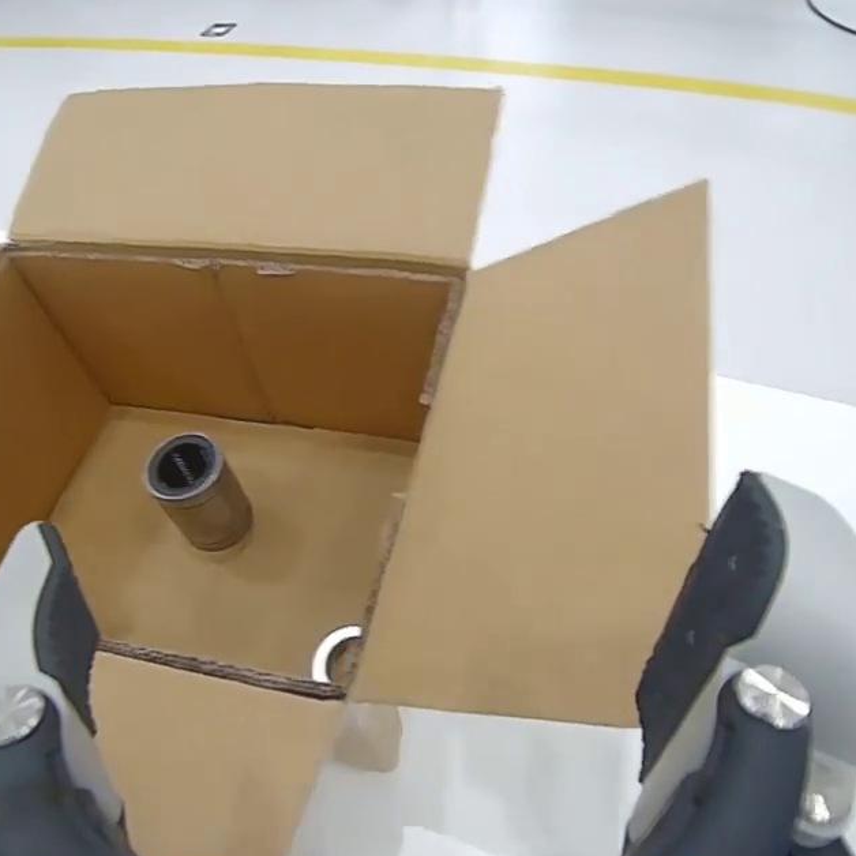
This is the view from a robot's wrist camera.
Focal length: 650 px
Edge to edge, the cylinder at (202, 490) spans 47 mm.
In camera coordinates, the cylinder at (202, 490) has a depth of 399 mm.
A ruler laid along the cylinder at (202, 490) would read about 83 mm.
